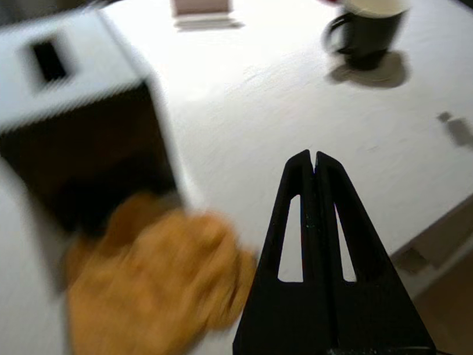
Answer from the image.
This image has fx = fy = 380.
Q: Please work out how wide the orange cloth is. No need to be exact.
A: About 6 in
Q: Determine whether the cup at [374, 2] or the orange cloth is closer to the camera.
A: The orange cloth
